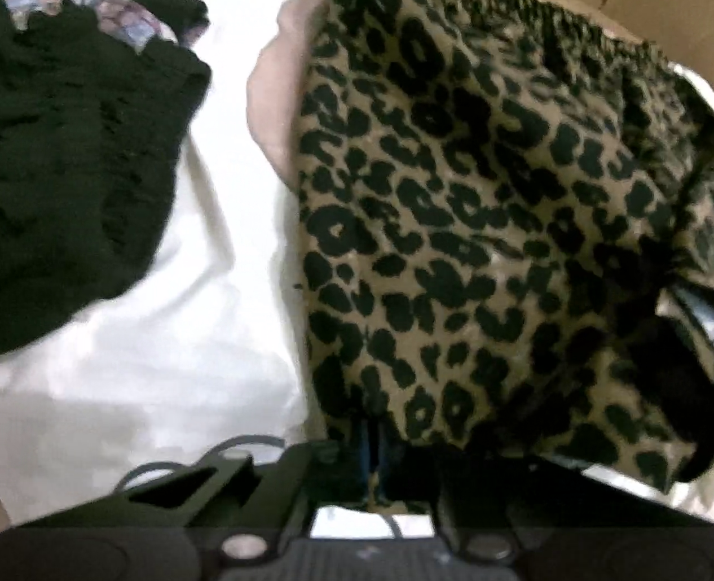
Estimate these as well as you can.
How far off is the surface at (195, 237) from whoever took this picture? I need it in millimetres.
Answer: 193
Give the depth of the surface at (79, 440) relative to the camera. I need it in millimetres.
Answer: 158
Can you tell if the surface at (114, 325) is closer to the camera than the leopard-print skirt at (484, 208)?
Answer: yes
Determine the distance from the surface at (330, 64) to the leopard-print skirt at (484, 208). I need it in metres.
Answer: 0.122
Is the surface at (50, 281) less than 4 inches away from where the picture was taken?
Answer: no
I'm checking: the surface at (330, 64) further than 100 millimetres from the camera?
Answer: yes
